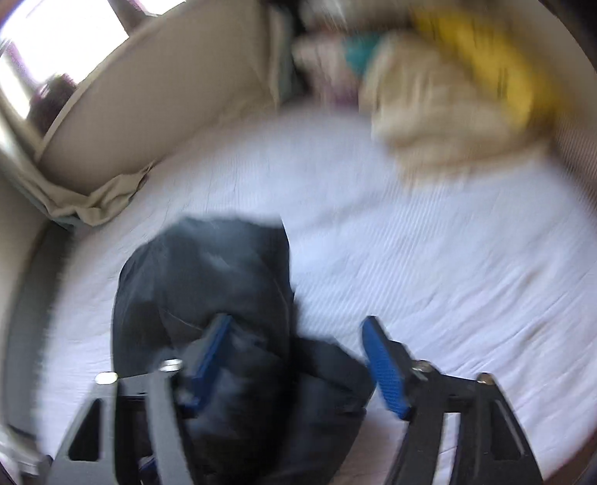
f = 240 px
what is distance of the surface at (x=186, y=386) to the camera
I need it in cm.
5.6cm

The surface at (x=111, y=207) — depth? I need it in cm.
73.3cm

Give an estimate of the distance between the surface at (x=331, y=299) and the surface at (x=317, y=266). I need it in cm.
4.7cm

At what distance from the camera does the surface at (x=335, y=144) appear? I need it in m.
0.402m

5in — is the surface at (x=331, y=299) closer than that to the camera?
no

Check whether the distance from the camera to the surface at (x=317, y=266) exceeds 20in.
no

